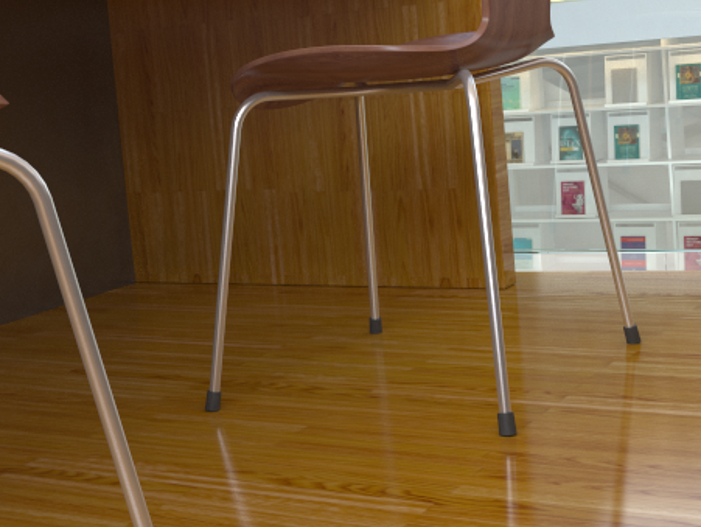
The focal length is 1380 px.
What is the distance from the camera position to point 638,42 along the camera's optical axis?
2.16 meters

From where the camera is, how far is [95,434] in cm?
153

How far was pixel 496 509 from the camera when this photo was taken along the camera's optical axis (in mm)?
1206

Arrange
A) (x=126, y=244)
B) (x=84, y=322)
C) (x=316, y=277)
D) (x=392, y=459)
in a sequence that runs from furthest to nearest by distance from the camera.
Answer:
1. (x=126, y=244)
2. (x=316, y=277)
3. (x=392, y=459)
4. (x=84, y=322)

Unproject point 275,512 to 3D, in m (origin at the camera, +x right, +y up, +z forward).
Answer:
(-0.07, -0.22, 1.23)

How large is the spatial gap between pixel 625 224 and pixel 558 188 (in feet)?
0.39

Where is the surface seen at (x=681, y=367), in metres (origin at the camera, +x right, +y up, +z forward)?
(0.38, -0.12, 1.63)

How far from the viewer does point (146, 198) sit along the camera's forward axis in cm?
249

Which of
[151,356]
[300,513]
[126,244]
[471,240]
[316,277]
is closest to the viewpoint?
[300,513]

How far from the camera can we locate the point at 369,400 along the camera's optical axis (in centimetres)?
159

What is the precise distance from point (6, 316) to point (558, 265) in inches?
215

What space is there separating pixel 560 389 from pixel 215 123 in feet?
3.31

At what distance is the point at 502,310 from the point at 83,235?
0.79 meters

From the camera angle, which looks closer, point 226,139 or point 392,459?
point 392,459

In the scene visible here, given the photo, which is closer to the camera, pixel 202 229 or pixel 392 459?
pixel 392 459

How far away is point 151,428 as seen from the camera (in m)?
1.54

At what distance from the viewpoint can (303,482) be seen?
1.31m

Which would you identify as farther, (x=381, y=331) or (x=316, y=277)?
(x=316, y=277)

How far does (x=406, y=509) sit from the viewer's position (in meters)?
1.22

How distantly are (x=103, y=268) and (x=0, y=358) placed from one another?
506mm

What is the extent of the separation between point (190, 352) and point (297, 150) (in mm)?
530

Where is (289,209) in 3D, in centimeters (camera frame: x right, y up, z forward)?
(-10, 9, 235)

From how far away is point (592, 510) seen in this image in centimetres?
119
